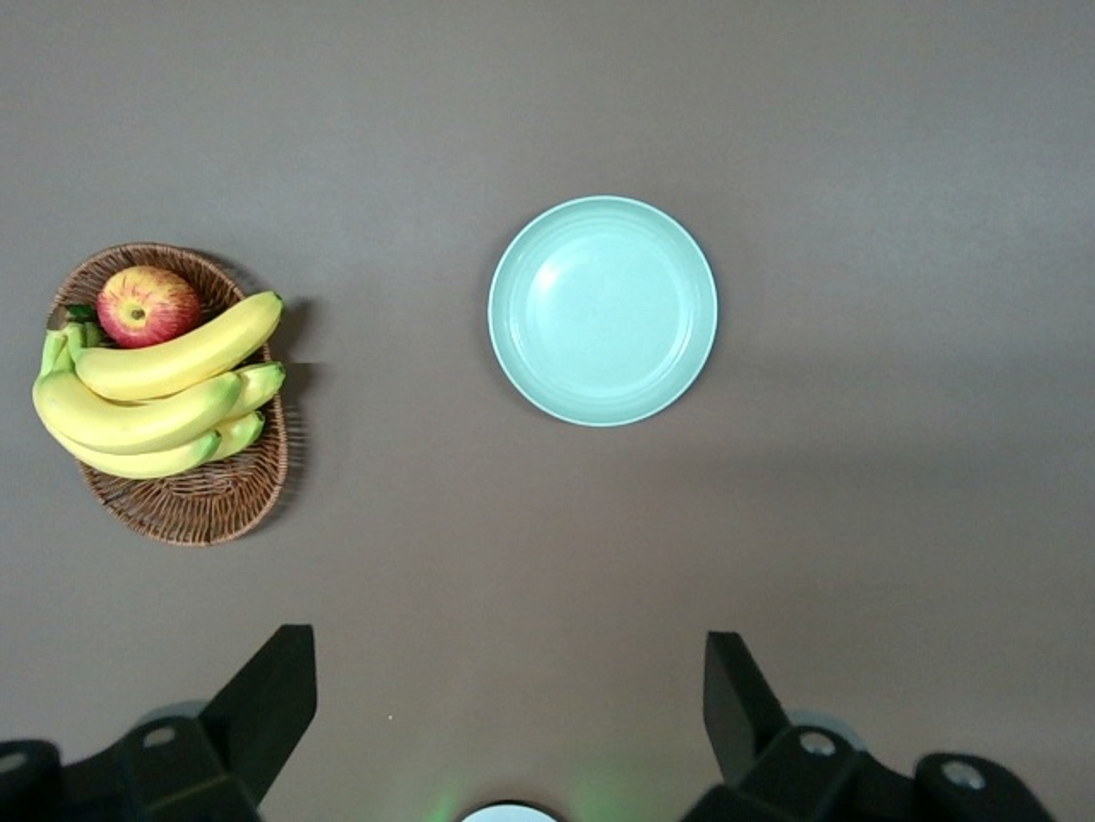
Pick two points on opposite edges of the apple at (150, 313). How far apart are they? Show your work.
Real size ≈ 6.5 cm
Edge pixels: (138, 265), (158, 343)
Size in pixels = √((158 - 138)² + (343 - 265)²) = 81 px
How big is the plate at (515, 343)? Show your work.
Real size ≈ 19.9 cm
Edge pixels: (603, 196), (603, 425)
Size in pixels = 425 - 196 = 229 px
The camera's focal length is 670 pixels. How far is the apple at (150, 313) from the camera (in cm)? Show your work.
Distance from the camera = focal length · real size / size in pixels = 670 · 6.5 / 81 = 53.8 cm
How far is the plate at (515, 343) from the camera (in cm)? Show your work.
Distance from the camera = focal length · real size / size in pixels = 670 · 19.9 / 229 = 58.2 cm
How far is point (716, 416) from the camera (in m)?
0.617
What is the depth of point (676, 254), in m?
0.576
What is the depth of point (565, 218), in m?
0.574
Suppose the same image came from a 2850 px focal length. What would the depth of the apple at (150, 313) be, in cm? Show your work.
Distance from the camera = focal length · real size / size in pixels = 2850 · 6.5 / 81 = 228.7 cm
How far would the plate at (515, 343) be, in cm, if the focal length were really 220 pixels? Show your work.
Distance from the camera = focal length · real size / size in pixels = 220 · 19.9 / 229 = 19.1 cm
